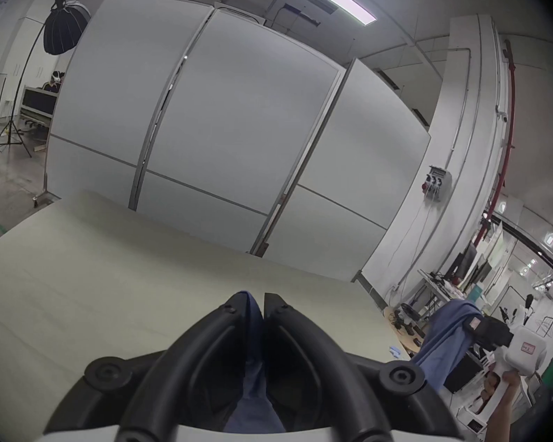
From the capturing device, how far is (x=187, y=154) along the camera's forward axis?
115.0cm

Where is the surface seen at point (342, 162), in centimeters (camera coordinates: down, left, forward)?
(-43.6, -51.0, 142.6)

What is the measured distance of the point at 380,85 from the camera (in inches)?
47.92

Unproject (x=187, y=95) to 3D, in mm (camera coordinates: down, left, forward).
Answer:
(-788, 544, 985)

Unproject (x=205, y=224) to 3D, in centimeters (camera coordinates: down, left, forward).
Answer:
(2.7, 51.3, 138.6)

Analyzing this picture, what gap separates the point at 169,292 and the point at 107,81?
1.405m

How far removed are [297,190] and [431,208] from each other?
1.827 metres

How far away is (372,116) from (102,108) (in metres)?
1.993

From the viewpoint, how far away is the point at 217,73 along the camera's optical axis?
975mm

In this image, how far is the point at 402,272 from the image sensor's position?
83.99 inches

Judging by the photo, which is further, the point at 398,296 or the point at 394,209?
the point at 398,296

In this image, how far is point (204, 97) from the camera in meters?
1.023

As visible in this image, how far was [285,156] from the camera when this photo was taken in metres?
1.314

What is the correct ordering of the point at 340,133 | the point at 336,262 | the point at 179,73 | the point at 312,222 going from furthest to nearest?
the point at 336,262 → the point at 312,222 → the point at 340,133 → the point at 179,73

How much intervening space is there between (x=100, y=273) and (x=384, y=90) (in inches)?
81.98

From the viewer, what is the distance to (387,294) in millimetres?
2216

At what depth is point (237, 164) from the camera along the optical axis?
1.262 m

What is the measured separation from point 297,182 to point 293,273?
2.092ft

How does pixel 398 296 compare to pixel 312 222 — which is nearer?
pixel 312 222

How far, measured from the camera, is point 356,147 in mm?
1399

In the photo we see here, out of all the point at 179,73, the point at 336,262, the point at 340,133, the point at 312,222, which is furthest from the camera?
the point at 336,262

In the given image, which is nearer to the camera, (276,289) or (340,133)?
(276,289)

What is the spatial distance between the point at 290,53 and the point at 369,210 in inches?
55.89
